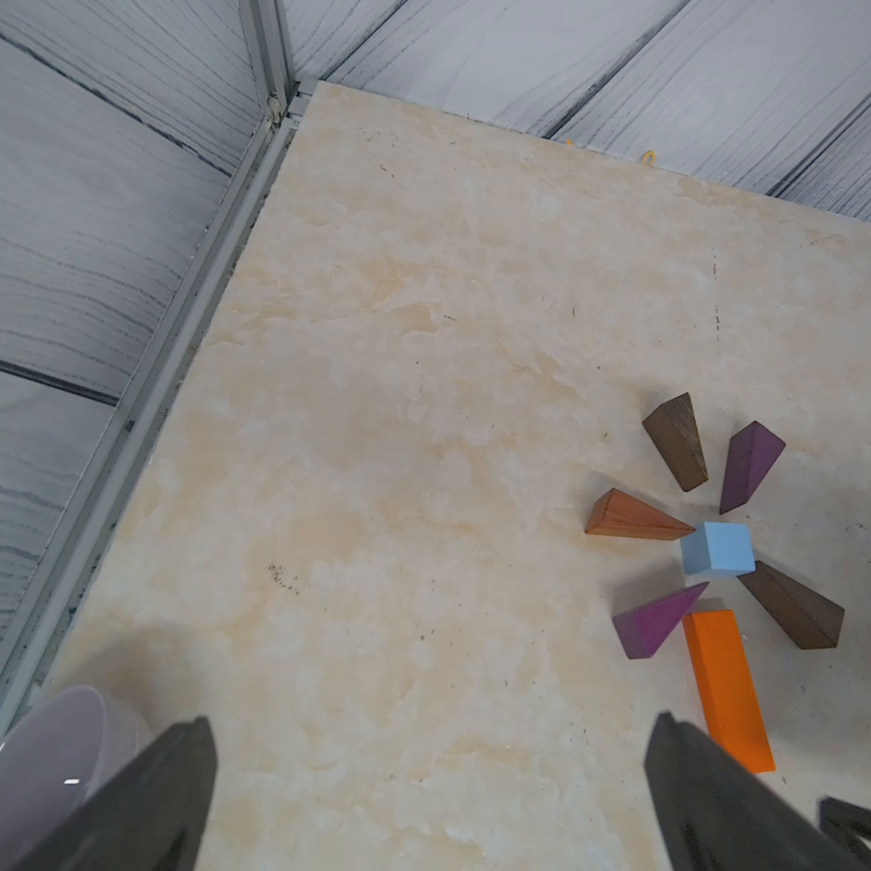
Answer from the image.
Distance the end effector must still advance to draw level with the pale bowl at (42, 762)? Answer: Roughly 10 cm
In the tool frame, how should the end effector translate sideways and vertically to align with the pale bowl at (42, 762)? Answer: 20 cm left, 16 cm down
